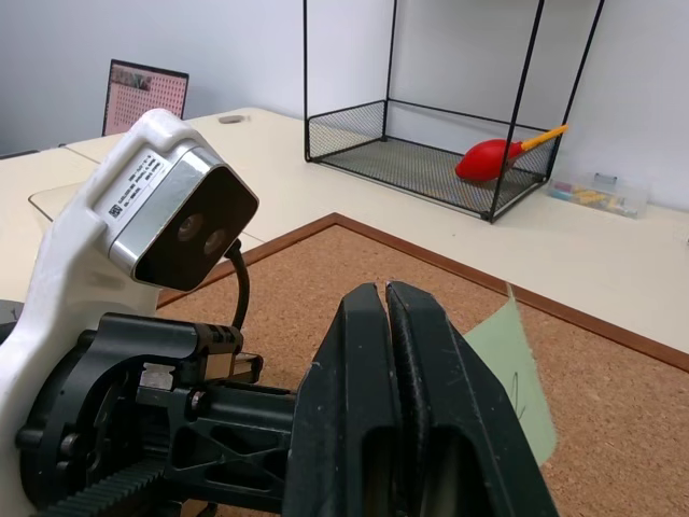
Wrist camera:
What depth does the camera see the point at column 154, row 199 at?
roughly 112 mm
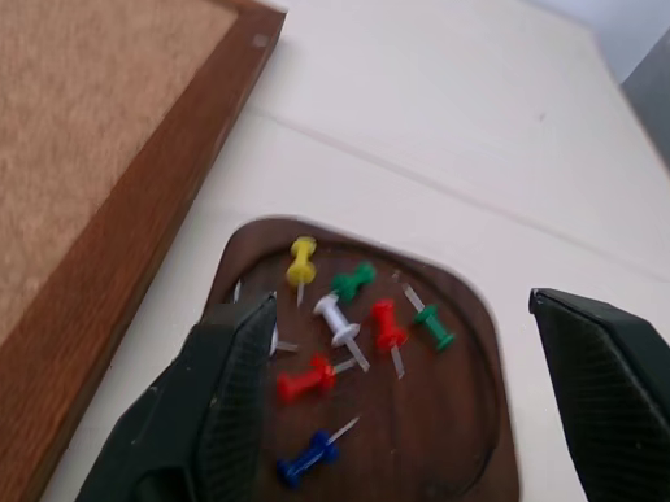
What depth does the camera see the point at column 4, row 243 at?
roughly 126 mm
